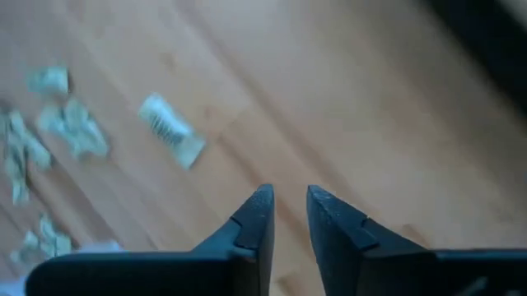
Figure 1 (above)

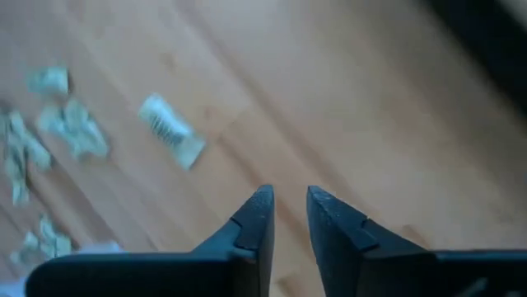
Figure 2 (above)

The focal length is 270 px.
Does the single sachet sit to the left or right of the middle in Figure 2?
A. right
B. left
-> B
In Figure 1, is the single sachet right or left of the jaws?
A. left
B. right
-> A
